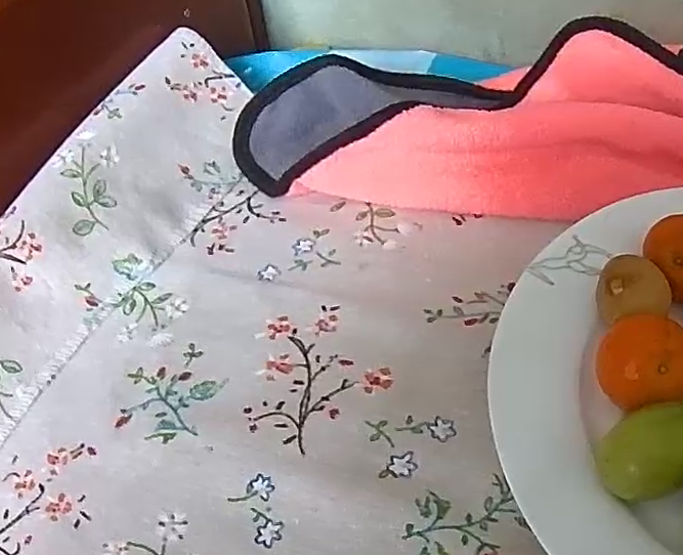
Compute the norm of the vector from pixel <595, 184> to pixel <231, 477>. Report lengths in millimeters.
184
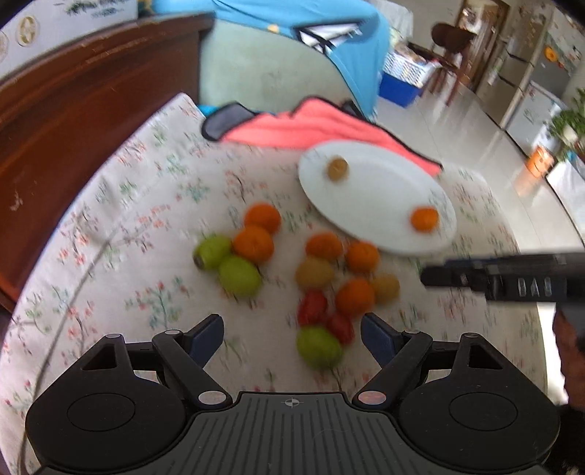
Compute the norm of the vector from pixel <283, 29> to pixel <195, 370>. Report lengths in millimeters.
461
